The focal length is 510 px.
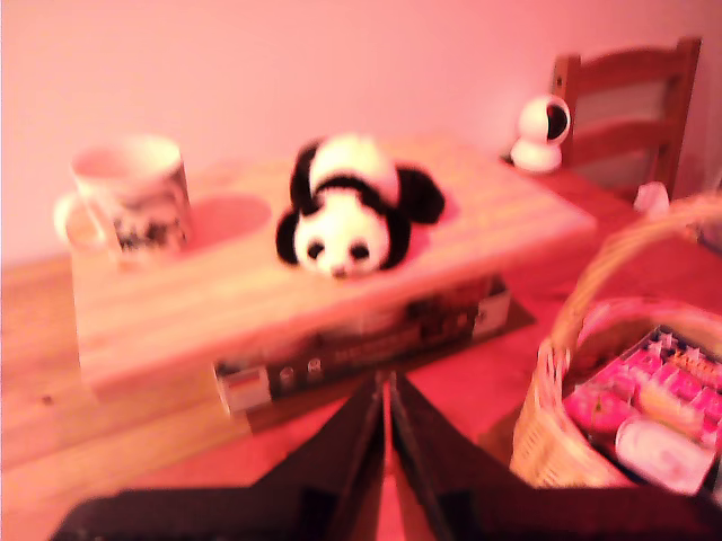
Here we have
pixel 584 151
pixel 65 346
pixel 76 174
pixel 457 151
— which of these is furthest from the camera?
pixel 584 151

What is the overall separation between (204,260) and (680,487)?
38.5 centimetres

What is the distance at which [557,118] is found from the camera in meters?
0.838

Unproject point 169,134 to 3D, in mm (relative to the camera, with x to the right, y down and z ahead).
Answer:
(-252, -181, 633)

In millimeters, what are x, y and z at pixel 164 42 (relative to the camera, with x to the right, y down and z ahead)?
(-236, -269, 577)

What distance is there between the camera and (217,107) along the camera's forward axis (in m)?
0.641

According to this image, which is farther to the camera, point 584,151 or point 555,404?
point 584,151

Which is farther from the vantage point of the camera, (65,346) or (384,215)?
(65,346)

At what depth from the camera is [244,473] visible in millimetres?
438

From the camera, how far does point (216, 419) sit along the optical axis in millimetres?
482

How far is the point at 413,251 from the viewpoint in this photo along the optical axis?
46.0cm

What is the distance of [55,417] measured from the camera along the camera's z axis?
482 mm

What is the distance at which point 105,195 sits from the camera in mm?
382

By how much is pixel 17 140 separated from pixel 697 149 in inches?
50.53

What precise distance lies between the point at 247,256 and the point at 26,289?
0.363 m

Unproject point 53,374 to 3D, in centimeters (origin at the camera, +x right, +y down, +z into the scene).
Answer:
(-32.6, 9.6, 52.3)

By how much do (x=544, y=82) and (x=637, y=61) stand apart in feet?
0.691

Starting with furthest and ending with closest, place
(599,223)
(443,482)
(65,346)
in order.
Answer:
(599,223), (65,346), (443,482)

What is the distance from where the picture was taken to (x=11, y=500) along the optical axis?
0.416 m

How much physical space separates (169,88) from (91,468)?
0.422 meters

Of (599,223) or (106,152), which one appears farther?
(599,223)

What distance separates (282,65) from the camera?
0.649 m

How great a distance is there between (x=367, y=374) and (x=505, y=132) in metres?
0.558
